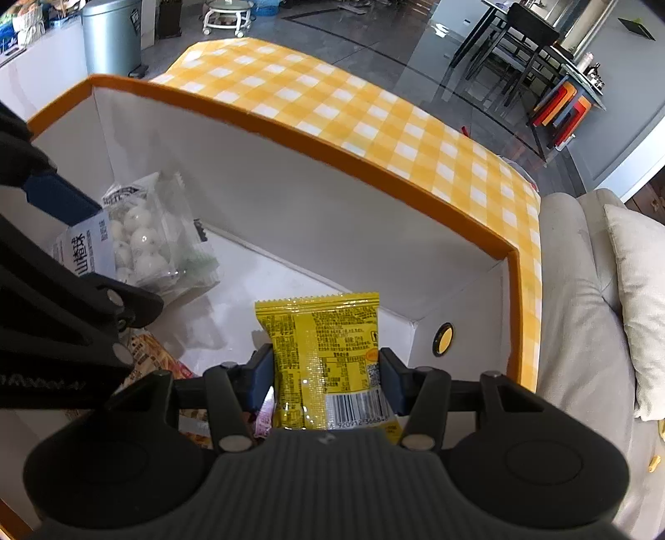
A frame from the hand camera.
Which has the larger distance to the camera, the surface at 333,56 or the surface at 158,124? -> surface at 333,56
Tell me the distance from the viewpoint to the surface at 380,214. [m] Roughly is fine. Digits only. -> 0.17
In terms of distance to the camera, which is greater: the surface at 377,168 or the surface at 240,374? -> surface at 377,168
